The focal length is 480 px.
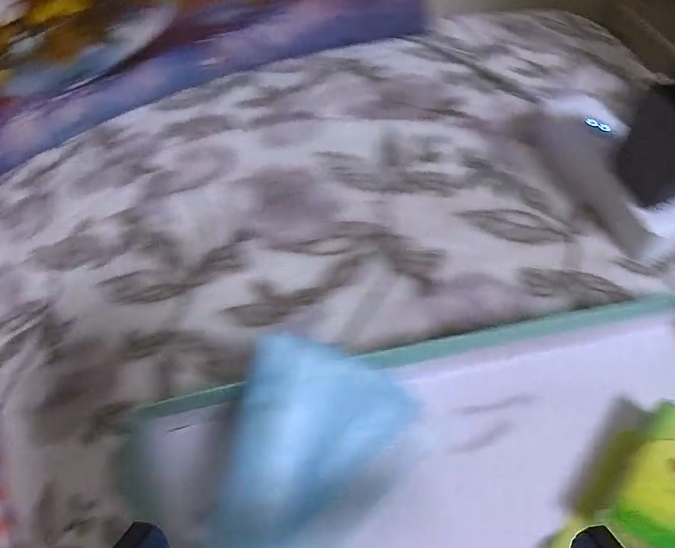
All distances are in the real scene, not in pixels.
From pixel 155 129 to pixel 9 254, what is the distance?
146 millimetres

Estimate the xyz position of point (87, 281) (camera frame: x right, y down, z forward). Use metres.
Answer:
(-0.157, -0.002, 0.275)

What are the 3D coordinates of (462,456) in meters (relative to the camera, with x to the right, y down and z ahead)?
(0.053, 0.076, 0.188)

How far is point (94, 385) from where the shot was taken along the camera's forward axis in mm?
234

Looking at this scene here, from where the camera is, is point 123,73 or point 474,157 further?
point 123,73

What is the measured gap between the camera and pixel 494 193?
0.886ft

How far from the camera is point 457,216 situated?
26.3 centimetres

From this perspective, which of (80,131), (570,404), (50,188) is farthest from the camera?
(80,131)

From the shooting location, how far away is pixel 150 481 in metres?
0.183

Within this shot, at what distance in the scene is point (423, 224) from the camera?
262mm

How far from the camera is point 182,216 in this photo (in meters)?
0.289

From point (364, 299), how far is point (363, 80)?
0.194 meters

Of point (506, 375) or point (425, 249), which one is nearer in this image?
point (506, 375)

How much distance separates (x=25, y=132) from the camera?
35.5 cm

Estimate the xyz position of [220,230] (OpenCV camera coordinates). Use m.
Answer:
(-0.068, -0.027, 0.278)

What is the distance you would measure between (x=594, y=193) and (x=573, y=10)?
326 mm

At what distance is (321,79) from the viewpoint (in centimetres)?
35.4

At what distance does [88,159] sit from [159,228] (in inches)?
5.09

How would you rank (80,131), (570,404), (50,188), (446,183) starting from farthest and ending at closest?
(80,131) > (50,188) > (446,183) > (570,404)

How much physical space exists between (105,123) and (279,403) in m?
0.334

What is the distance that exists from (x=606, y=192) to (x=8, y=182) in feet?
1.524

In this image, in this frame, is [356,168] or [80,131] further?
[80,131]

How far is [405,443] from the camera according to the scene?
0.194m
